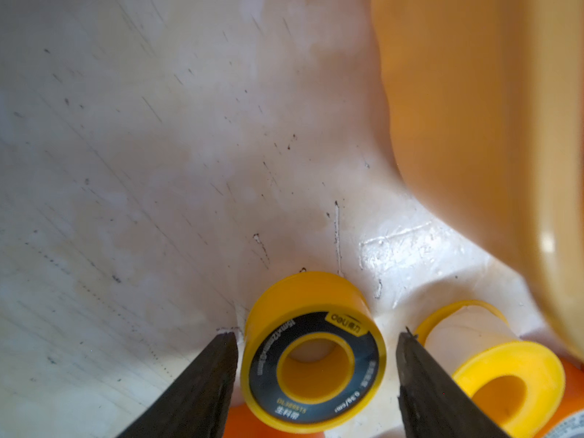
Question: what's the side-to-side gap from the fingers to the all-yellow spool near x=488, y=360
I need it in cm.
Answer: 6.3 right

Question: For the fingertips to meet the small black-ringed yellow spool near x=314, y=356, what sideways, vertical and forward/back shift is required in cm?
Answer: 0.1 right; 0.4 down; 0.0 forward

